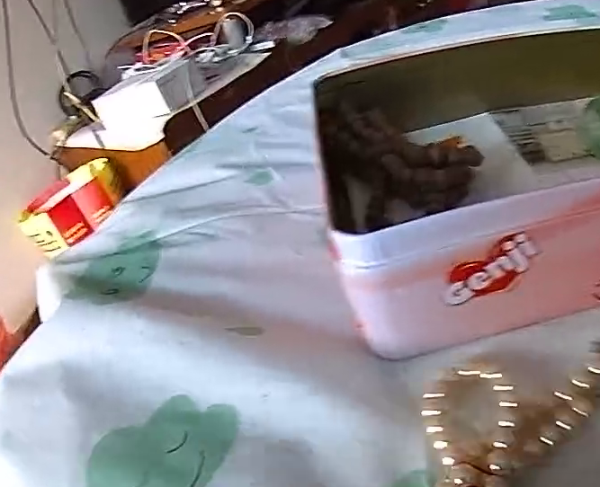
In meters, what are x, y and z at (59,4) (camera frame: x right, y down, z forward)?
(-0.662, -0.681, 1.303)

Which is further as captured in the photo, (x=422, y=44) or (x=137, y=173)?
(x=137, y=173)

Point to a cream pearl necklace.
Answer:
(499, 417)

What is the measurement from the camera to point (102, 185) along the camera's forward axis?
127.9cm

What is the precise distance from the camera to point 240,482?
0.137 metres

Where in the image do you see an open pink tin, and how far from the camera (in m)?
(589, 264), 0.148 m

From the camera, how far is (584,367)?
13.9 centimetres

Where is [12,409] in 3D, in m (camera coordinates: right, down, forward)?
(-0.118, 0.056, 0.194)

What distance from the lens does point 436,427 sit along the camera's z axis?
136 mm

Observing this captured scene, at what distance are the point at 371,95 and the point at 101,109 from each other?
1094 millimetres

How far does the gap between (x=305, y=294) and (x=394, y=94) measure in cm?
12.5

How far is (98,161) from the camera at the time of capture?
52.21 inches

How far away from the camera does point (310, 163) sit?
0.942 feet

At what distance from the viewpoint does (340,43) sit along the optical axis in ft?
5.221

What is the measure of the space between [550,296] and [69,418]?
164mm

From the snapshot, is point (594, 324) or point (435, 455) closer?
point (435, 455)

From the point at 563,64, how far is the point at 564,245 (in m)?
0.163

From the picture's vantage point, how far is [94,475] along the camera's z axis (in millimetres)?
152

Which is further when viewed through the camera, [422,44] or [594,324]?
[422,44]
